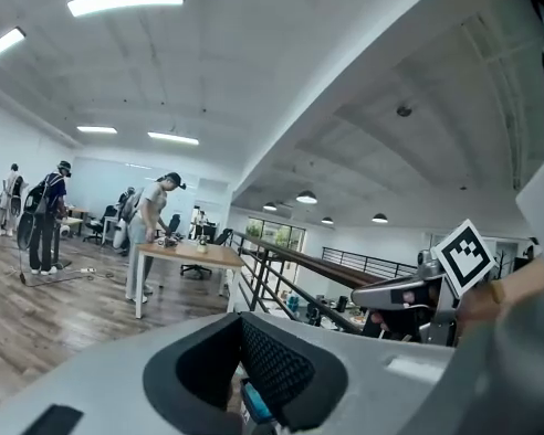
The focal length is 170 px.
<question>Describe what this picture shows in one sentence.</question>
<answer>A wide-angle view of a bright indoor workspace with a wooden floor, where people stand near tables, a dark railing runs beside a lower area, and a black-and-white square marker is on a device at the right.</answer>
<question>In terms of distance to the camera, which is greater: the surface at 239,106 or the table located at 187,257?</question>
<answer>the surface at 239,106</answer>
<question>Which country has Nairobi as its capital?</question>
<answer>Kenya</answer>
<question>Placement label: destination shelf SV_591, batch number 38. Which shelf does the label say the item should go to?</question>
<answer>Shelf SV_591</answer>
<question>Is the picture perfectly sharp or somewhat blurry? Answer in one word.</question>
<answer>Blurry</answer>
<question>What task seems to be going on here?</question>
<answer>People wearing headgear seem to be working at tables, perhaps testing or recording with equipment, though the exact task isn't clear.</answer>
